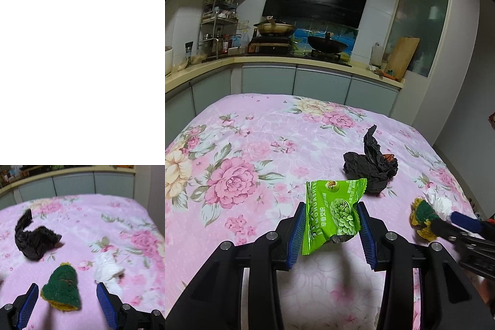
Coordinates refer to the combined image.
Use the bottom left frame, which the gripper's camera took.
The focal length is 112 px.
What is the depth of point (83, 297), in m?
0.14
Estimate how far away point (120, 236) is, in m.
0.20
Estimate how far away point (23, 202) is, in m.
0.42
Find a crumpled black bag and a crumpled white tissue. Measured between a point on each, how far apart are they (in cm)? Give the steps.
Crumpled black bag: pixel (34, 240), depth ≈ 17.9 cm
Crumpled white tissue: pixel (107, 270), depth ≈ 13.6 cm
Difference across the image ≈ 11.6 cm
Depth difference = 17.9 - 13.6 = 4.3 cm
Distance = √(difference across the image² + depth difference²) = √(11.6² + 4.3²) = 12.4 cm
